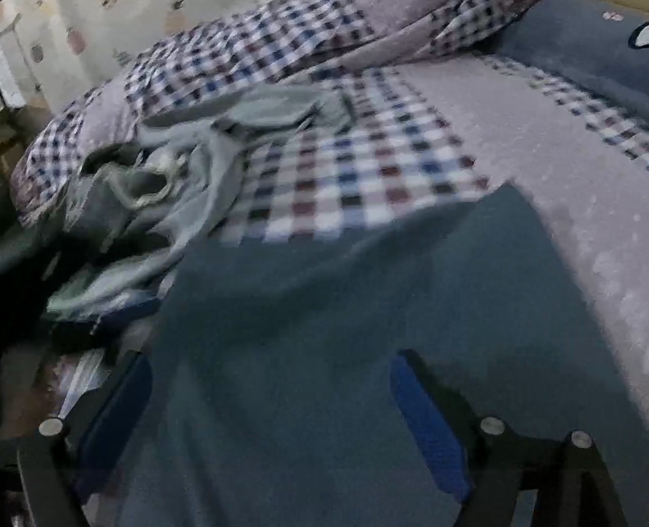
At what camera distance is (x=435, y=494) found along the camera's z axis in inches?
4.74

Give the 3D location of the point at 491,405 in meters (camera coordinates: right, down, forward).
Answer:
(0.080, 0.065, 0.140)

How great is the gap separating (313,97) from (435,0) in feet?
1.46

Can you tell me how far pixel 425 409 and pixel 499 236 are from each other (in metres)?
0.15

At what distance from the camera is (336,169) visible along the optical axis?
1.385 feet

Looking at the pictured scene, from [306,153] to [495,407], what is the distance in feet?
1.36

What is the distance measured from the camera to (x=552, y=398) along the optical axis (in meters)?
0.13

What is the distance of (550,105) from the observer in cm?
45.7

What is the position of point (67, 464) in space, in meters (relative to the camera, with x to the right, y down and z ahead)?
(-0.055, 0.046, 0.052)

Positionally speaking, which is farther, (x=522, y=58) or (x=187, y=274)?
(x=522, y=58)

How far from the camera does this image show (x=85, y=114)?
813 mm

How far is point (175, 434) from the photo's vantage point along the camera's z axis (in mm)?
150

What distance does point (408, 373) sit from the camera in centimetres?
10.4

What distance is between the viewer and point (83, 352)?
0.778 ft

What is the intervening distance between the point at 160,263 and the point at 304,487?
272mm

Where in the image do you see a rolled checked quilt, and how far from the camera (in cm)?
[336, 14], 67.0 cm

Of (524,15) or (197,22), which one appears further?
(197,22)

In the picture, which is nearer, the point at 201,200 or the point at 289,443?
the point at 289,443
